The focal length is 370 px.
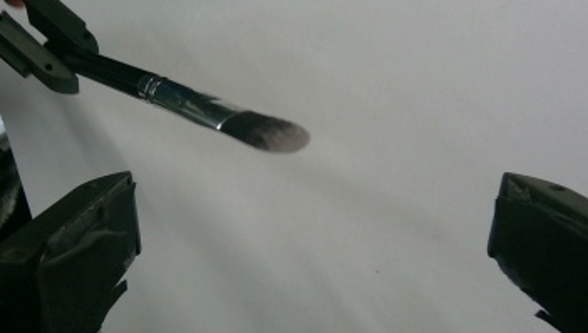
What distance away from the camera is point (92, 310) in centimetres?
6.7

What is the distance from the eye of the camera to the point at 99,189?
7.6 centimetres

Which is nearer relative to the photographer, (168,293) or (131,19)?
(168,293)

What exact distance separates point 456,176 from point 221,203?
141 mm

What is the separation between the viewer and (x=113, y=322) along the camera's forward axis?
0.191 m

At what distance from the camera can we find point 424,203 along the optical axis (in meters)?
0.212

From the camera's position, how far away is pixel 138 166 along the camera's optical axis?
239 mm

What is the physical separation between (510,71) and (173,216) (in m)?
0.244

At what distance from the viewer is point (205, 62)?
11.12 inches

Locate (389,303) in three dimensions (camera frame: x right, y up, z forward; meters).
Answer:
(0.048, -0.070, 0.187)

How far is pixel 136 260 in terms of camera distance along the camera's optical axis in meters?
0.207

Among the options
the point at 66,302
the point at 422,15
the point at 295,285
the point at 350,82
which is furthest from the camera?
the point at 422,15

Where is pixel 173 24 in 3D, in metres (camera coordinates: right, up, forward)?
(-0.103, 0.122, 0.307)

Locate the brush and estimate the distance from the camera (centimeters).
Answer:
(216, 114), 12.2 centimeters

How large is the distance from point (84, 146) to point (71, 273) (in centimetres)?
22.2

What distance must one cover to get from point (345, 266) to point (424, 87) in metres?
0.136

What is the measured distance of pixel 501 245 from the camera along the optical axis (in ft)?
0.281
